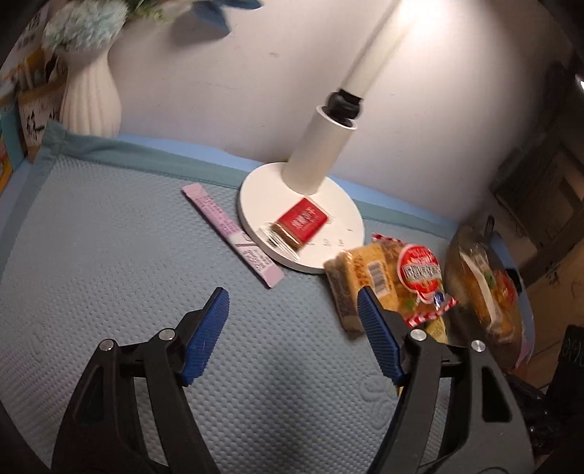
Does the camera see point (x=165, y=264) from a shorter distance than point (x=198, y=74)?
Yes.
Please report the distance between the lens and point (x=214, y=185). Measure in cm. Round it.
24
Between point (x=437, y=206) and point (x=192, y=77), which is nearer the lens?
point (x=192, y=77)
